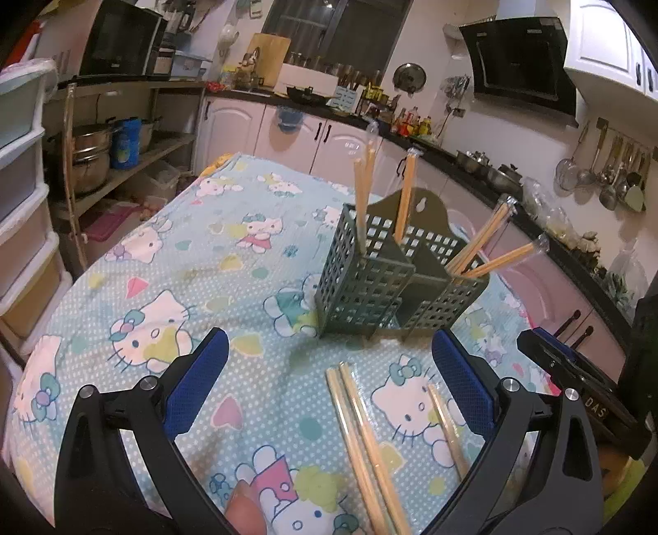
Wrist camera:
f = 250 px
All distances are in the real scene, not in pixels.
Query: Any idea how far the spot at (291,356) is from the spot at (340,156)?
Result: 164.0 centimeters
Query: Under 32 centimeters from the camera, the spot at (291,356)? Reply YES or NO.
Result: YES
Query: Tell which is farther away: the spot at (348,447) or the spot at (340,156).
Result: the spot at (340,156)
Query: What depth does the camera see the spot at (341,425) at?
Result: 18.6 centimeters
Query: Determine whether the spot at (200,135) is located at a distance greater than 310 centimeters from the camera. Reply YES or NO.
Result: NO
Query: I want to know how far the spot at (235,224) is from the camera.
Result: 38.0 centimeters
